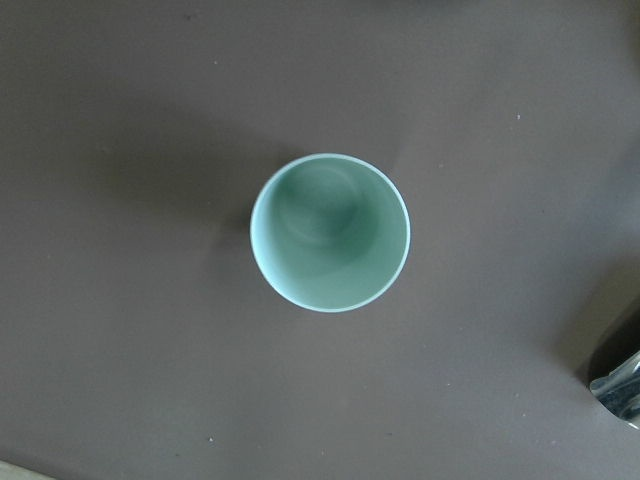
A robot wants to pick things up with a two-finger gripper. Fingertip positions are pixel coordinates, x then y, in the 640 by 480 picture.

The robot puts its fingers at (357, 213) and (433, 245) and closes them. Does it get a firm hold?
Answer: Yes

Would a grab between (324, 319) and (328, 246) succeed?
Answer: Yes

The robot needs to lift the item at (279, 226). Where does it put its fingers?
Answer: [[227, 242], [301, 235]]

